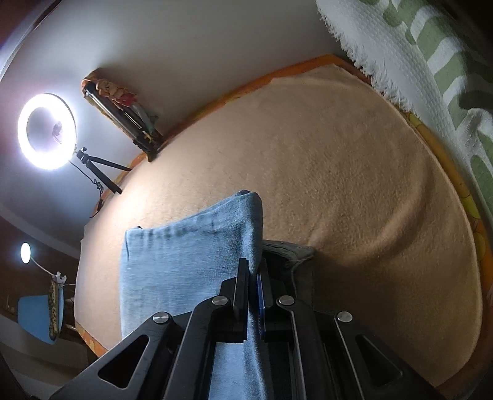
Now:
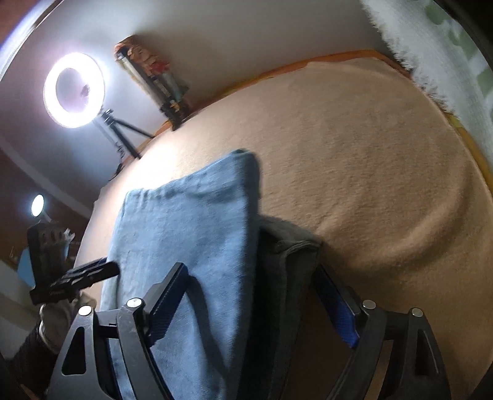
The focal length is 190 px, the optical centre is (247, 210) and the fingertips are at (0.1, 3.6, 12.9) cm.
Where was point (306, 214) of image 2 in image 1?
[297, 231]
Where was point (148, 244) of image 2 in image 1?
[164, 280]
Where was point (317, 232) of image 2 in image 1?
[309, 243]
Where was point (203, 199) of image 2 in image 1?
[219, 235]
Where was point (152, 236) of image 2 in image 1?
[166, 272]
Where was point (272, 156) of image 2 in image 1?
[257, 182]
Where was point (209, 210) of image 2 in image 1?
[227, 244]
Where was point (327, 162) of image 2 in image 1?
[306, 181]
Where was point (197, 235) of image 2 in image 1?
[218, 265]
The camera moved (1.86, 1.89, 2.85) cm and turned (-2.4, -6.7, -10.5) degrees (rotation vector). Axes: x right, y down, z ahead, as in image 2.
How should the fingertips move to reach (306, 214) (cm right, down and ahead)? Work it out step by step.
Same point in image 1: (297, 231)
Lens distortion: small
Corrected for the turn = (297, 231) rotated by (2.4, 6.7, 10.5) degrees = (317, 235)
Parallax in y = 235 - 214 = 21 px
Pixels from centre = 235 - 210 = 25 px
Depth = (focal length * move down - pixels from centre * move ahead) / parallax = (190 * 1.89 - 25 * 2.85) / 21 = (359.1 - 71.25) / 21 = 287.85 / 21 = 13.7 cm
Right of the camera = (x - centre x) * depth / focal length = (306 - 247) * 13.7 / 190 = 4.3 cm
Down from the camera = (y - centre y) * depth / focal length = (214 - 210) * 13.7 / 190 = 0.3 cm
From the fingertips = (right, down, depth) - fingertips = (4.3, 0.3, 13.7) - (0.1, 3.6, 12.9) = (4.2, -3.3, 0.8) cm
Between the fingers? no
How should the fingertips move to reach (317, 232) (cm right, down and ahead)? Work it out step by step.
Same point in image 1: (309, 243)
Lens distortion: too large to triangulate
Estimated depth ~ 12.9 cm
Right of the camera ~ 5.0 cm
Down from the camera ~ 1.6 cm
From the fingertips = (right, down, depth) - fingertips = (5.0, 1.6, 12.9) - (0.1, 3.6, 12.9) = (4.9, -2.0, 0.0) cm
Between the fingers? no
